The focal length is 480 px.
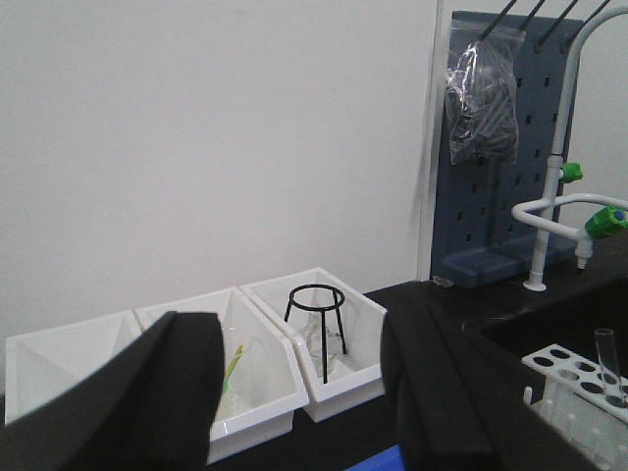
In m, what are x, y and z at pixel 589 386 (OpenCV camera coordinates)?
(0.334, 0.193, 0.556)

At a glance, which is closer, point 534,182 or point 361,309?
point 361,309

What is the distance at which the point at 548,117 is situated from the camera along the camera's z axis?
1.08 meters

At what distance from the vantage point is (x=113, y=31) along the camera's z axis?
0.64 m

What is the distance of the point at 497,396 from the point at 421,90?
2.956 ft

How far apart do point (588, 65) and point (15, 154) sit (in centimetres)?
121.1

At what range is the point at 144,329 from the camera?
2.116 ft

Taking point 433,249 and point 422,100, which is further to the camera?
point 433,249

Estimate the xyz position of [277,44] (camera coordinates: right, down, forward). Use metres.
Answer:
(-0.032, -0.269, 0.756)

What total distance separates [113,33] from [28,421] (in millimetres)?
664

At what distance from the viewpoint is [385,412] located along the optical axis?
64.5 cm

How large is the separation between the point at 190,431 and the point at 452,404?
45mm

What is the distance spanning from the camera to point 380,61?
0.86 meters

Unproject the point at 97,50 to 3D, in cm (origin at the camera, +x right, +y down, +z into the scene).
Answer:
(-26.2, -21.9, 63.8)

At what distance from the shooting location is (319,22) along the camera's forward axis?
779 millimetres

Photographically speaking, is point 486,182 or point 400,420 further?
point 486,182

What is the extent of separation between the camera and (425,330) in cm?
10.8

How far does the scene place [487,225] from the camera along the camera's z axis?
107.4 cm

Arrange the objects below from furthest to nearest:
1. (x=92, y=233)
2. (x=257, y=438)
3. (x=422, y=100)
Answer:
(x=422, y=100) → (x=92, y=233) → (x=257, y=438)

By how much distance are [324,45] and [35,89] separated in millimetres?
431

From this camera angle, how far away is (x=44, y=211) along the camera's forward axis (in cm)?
65.9

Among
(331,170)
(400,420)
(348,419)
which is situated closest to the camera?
(400,420)

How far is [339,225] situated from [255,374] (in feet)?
1.17
